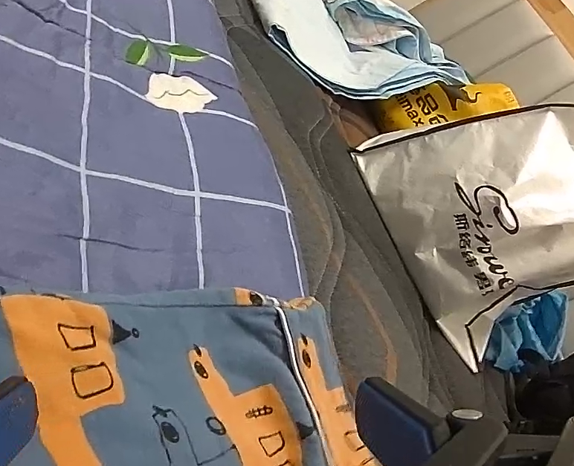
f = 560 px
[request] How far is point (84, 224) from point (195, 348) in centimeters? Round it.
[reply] ~7cm
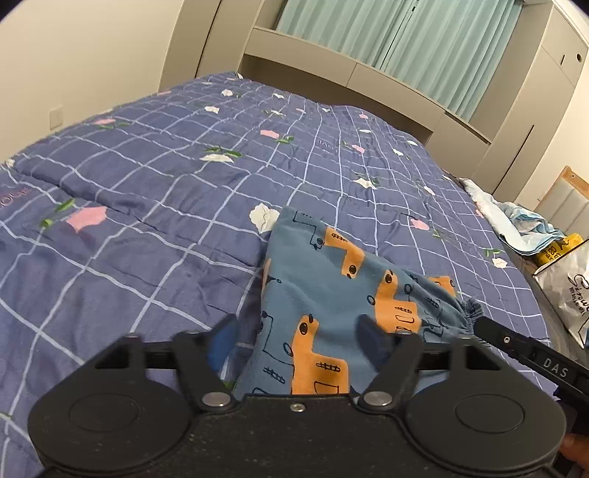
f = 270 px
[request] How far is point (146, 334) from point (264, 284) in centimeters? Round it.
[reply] ~9cm
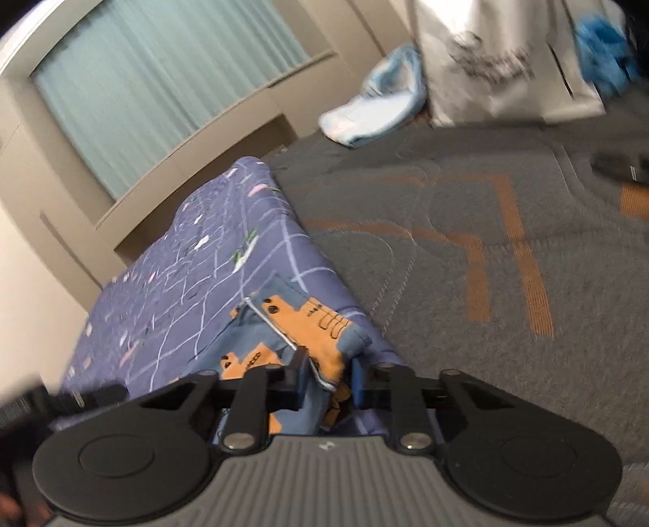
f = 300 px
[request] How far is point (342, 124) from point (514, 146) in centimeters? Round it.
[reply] ~59cm
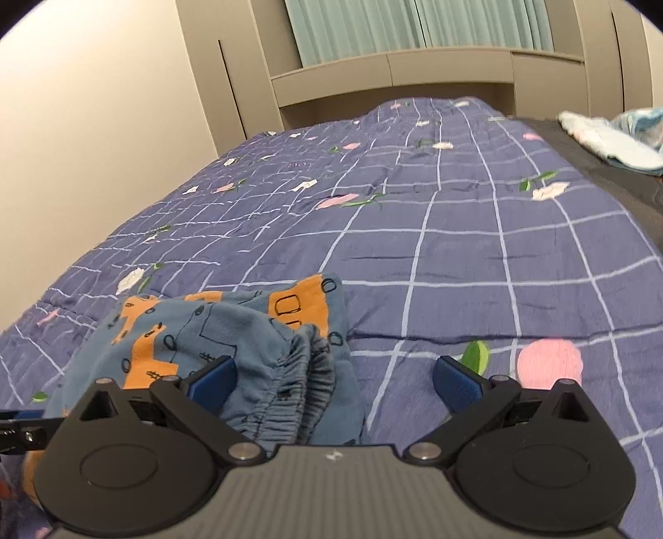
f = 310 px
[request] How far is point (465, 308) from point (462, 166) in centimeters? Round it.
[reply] ~28cm
